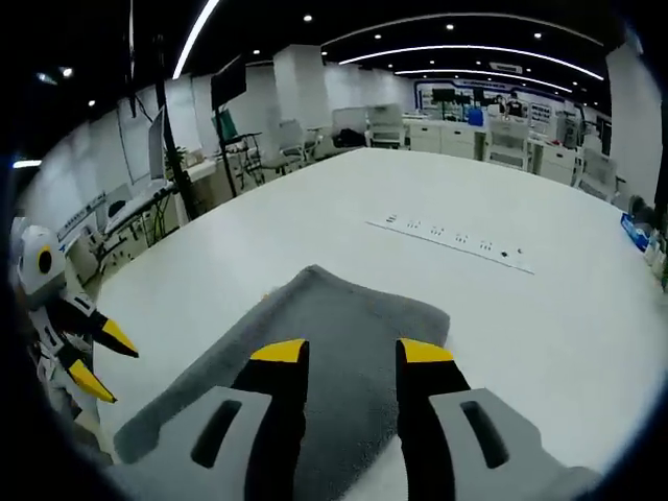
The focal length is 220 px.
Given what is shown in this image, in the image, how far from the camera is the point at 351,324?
199 millimetres

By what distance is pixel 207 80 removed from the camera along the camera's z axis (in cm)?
300.8

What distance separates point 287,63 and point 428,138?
3126 mm

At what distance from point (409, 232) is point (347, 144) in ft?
7.61

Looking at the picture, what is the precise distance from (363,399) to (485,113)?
10.959ft

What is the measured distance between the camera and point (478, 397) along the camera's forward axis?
4.9cm

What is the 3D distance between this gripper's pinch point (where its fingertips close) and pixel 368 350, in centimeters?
6.0

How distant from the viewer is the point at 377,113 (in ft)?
7.93

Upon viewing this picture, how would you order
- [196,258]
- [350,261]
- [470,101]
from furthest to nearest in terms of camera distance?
1. [470,101]
2. [196,258]
3. [350,261]

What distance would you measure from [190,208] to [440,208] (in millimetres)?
838

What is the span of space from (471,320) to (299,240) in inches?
11.01

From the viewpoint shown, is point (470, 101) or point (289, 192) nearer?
point (289, 192)

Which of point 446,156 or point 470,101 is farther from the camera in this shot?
point 470,101

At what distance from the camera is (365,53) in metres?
3.92

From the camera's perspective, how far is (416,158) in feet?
2.45

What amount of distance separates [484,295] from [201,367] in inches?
12.47

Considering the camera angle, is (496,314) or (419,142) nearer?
(496,314)

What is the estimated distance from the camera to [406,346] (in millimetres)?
95

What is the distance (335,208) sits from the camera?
450 mm

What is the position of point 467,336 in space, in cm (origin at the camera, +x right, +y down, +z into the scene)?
(11.8, 9.1, 17.8)

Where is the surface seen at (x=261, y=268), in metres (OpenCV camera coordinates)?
(-0.123, 0.038, 0.308)

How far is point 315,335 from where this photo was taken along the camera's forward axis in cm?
19.4

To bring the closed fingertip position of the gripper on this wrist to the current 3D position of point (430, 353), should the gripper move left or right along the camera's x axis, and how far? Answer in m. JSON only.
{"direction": "right", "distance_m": 0.028}

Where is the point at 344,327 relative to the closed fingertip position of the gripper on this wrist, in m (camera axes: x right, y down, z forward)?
(-0.012, 0.024, 0.069)

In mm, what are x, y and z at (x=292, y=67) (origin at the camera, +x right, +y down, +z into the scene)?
(-973, -3248, 3052)

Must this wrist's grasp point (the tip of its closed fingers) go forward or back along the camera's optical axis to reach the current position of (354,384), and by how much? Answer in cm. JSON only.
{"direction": "forward", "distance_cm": 2.2}

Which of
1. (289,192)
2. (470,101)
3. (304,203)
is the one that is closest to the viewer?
(304,203)
